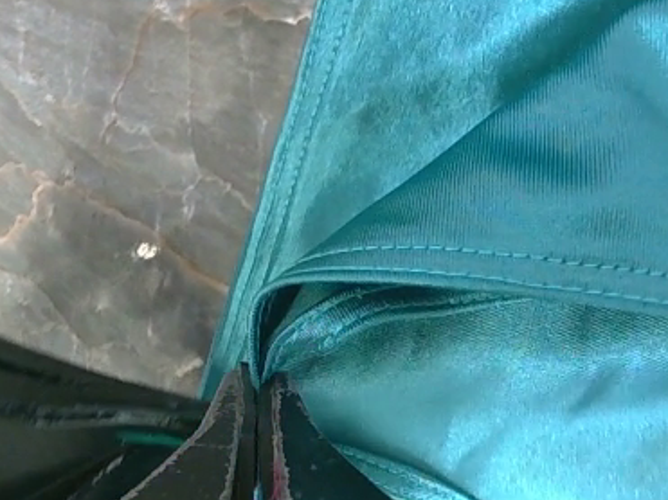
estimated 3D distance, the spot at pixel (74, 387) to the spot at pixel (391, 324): 8 centimeters
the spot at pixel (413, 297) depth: 16 centimeters
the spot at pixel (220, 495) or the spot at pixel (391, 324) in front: The spot at pixel (220, 495)
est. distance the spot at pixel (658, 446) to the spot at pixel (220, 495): 11 centimeters
